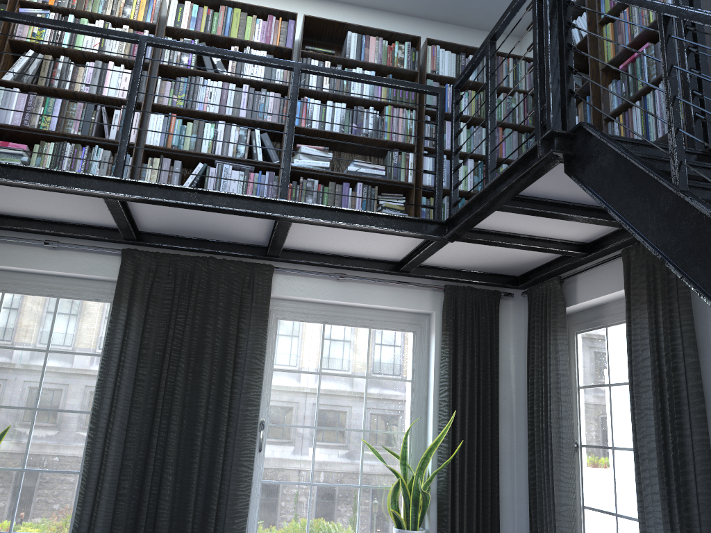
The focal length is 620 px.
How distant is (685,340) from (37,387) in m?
3.53

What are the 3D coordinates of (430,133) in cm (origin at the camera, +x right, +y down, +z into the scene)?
(52, -75, 427)

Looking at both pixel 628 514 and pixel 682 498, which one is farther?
pixel 628 514

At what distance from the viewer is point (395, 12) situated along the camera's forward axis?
4796 mm

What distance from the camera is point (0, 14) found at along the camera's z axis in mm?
3160

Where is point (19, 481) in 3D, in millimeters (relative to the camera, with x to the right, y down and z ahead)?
(-1929, 1381, 3536)

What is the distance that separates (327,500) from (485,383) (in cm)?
126

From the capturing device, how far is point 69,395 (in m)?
3.73

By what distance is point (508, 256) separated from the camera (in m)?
3.88

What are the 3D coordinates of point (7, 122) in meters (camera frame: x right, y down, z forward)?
(-2.08, -0.71, 3.67)

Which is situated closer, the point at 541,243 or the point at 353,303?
the point at 541,243

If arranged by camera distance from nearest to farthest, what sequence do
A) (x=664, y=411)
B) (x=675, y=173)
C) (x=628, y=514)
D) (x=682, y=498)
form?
(x=675, y=173), (x=682, y=498), (x=664, y=411), (x=628, y=514)

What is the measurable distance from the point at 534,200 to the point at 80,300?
281 centimetres

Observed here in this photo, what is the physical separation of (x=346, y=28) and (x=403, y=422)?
9.11ft

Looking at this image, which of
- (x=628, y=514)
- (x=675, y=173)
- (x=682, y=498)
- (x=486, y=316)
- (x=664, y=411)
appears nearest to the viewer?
(x=675, y=173)

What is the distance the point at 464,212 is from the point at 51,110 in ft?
8.44

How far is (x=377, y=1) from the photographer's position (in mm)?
4691

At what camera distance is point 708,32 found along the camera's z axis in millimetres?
2703

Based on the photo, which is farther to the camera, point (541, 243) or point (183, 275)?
point (183, 275)

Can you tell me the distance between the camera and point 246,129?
3.99 meters

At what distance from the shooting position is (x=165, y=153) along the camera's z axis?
3.90 meters

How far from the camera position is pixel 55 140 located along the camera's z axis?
381cm

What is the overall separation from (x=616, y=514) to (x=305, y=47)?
11.9 ft
